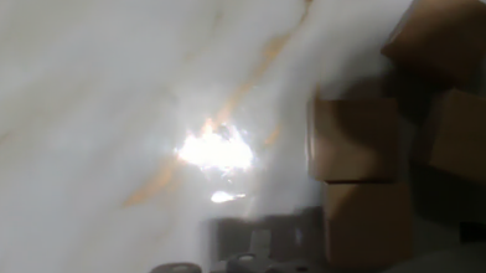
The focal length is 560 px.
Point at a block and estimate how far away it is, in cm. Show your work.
Location: (443, 36)
Opposite edges: (406, 13), (481, 60)
Span in pixels = √((481 − 406)² + (60 − 13)²) = 89 px
True span ≈ 3.3 cm
Depth = focal length × true span ÷ span in pixels = 560 × 3.3 ÷ 89 = 20.8 cm
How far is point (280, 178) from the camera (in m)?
0.232
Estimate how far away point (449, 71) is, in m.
0.207
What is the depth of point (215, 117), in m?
0.233
